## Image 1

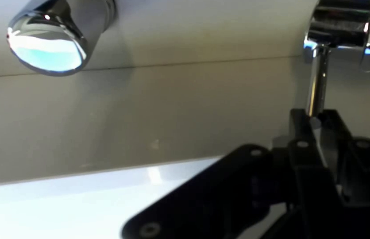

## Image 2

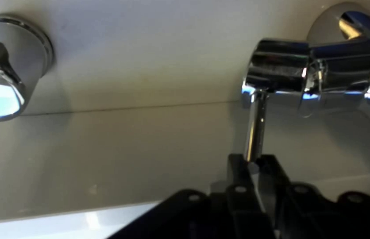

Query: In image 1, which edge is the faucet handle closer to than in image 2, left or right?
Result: right
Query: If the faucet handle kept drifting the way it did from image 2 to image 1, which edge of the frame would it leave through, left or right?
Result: right
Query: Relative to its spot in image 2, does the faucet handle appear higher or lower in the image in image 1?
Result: higher
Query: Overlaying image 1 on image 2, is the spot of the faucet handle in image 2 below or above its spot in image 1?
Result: below
